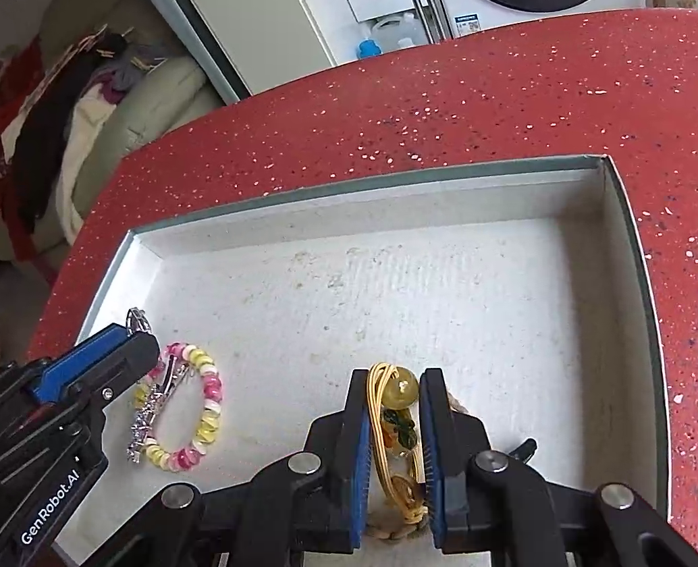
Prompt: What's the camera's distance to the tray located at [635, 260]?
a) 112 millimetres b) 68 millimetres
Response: a)

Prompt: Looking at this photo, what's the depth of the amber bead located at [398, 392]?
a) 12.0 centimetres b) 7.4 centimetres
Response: a)

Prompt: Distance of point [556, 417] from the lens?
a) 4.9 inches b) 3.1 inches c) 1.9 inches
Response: a)

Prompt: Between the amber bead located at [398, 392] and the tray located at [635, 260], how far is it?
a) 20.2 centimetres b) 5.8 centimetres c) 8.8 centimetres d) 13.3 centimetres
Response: c)

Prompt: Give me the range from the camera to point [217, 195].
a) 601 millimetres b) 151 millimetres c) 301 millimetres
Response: c)

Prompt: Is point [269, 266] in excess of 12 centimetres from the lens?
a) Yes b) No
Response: a)

